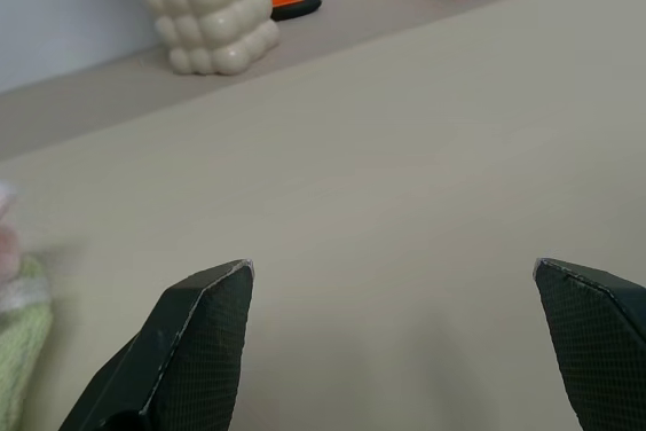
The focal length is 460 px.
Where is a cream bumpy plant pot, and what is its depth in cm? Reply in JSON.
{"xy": [212, 26], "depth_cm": 38.4}
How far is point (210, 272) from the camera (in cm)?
8.9
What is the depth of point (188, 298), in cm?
7.3
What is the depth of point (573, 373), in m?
0.086
